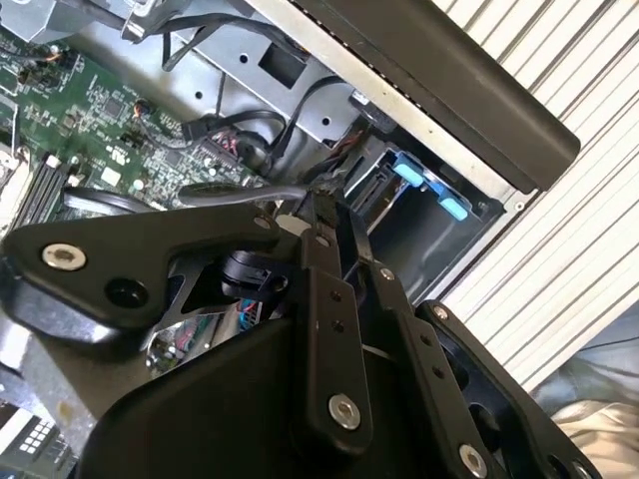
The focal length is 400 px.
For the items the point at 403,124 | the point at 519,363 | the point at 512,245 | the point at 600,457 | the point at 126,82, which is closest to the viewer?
the point at 403,124

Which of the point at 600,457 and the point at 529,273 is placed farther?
the point at 600,457

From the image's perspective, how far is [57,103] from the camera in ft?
1.020

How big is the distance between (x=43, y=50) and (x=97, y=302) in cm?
32.6

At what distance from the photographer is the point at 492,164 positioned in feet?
0.619

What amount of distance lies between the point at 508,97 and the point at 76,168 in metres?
0.323

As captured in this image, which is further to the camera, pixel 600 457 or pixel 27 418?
pixel 600 457

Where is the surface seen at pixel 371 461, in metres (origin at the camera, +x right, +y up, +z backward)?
(0.009, -0.037, -0.065)

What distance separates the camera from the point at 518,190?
0.195 meters

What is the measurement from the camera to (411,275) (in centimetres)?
25.3

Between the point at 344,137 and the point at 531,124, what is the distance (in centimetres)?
10.8

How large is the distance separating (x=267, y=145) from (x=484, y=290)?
0.878 ft

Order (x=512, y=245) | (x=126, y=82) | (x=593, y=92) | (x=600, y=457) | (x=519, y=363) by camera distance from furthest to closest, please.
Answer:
(x=600, y=457), (x=519, y=363), (x=512, y=245), (x=593, y=92), (x=126, y=82)

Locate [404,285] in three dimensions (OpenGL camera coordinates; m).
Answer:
(0.055, -0.030, -0.253)

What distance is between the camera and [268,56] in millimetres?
234

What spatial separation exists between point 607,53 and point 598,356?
1.702 ft

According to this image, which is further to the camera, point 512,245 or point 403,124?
point 512,245

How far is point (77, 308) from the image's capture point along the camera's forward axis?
61mm

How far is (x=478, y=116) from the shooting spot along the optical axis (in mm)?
179

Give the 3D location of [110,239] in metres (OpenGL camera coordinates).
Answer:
(-0.040, 0.000, -0.075)

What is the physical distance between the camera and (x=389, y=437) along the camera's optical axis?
71 mm

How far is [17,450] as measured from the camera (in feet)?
1.060

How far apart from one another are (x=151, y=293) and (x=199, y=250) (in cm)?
2.0
